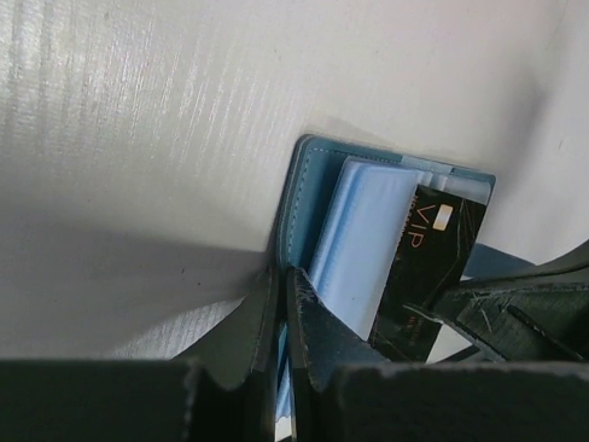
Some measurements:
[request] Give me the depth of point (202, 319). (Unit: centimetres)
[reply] 13.1 centimetres.
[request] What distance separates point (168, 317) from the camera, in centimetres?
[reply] 12.2 centimetres.
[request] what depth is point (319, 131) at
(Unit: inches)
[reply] 5.5 inches.
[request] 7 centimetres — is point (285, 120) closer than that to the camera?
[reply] No.
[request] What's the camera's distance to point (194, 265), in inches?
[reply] 4.8 inches.
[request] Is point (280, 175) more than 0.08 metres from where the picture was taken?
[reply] Yes.
